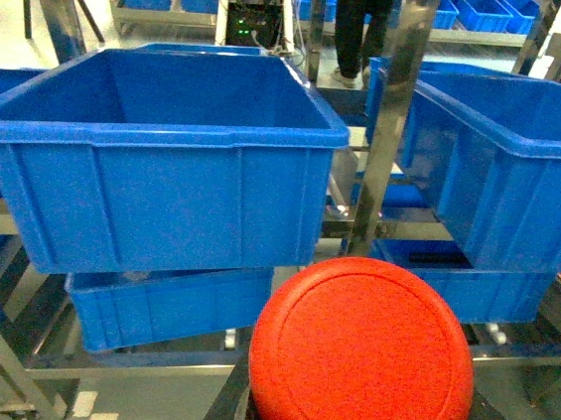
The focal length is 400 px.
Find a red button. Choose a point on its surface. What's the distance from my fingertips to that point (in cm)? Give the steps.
Where the fingertips would meet: pixel (333, 338), depth ≈ 10.0 cm
Red button: pixel (361, 366), depth ≈ 6.7 cm
Ahead = object depth − fingertip depth = 6.7 − 10.0 = -3.3 cm
Right of the fingertips ≈ 0.2 cm
Down from the fingertips ≈ -0.3 cm
Total distance = √(ahead² + right² + down²) = √((-3.3)² + 0.2² + (-0.3)²) = 3.3 cm
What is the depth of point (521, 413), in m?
1.11
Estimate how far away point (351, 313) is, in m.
0.07
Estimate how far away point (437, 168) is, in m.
0.61
